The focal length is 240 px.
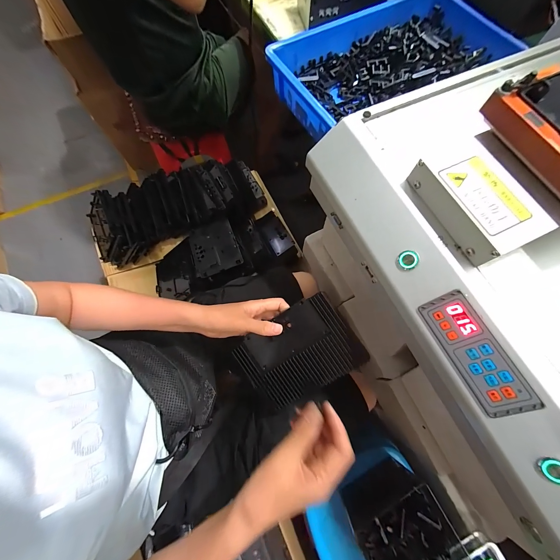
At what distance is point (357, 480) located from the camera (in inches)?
21.35

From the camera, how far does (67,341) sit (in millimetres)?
253

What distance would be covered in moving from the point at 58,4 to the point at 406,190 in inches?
65.50

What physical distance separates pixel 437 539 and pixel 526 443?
39.5 cm

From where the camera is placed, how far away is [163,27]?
63.9cm

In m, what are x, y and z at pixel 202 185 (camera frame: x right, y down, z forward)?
(-0.254, -0.308, 0.792)

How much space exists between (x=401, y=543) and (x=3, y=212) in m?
2.03

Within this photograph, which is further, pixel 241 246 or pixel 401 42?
pixel 241 246

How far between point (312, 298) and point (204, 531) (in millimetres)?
306

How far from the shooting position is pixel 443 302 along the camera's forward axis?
246mm

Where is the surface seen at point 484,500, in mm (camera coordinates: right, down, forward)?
(384, 414, 454)

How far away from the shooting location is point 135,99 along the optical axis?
2.582ft

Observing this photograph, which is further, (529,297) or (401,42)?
(401,42)

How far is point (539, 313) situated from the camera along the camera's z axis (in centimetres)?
23.1

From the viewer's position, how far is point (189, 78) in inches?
28.97

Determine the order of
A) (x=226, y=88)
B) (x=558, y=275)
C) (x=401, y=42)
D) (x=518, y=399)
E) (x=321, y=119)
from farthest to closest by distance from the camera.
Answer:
(x=226, y=88) > (x=401, y=42) > (x=321, y=119) > (x=558, y=275) > (x=518, y=399)

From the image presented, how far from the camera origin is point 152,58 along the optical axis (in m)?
0.67

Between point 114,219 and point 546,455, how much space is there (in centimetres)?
91.5

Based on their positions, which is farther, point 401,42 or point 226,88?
point 226,88

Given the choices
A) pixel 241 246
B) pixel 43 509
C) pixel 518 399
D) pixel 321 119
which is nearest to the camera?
pixel 43 509

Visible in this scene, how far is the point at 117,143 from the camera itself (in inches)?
49.48

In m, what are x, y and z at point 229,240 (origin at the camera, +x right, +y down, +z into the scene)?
(-0.152, -0.120, 0.731)

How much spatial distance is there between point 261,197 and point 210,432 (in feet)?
2.31
